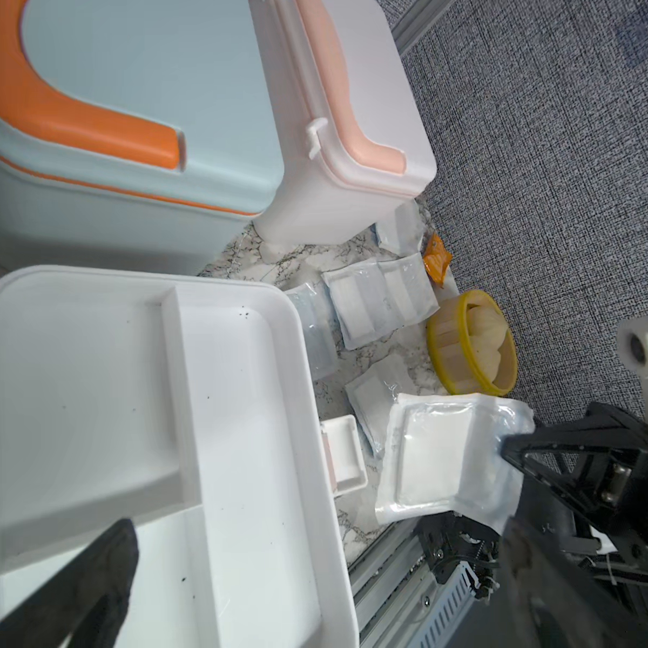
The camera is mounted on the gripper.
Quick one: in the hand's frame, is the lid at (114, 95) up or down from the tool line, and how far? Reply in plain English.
The TCP, moving up or down in the end effector's frame to center on the lid at (114, 95), needs to go 4.1 inches up.
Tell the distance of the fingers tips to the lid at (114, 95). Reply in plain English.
Measured from the fingertips, the lid at (114, 95) is 7.5 inches away.
